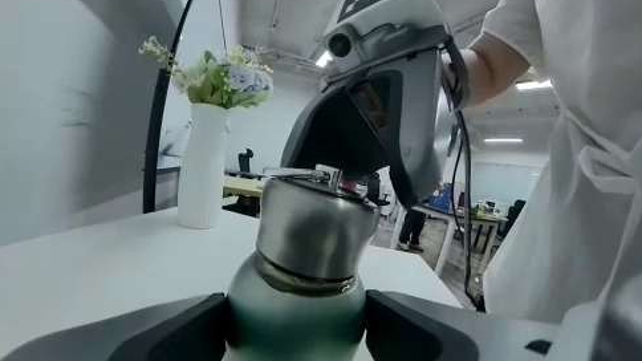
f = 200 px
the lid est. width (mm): 50
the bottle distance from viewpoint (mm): 84
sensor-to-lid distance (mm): 81
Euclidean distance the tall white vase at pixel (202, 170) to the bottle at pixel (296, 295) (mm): 337
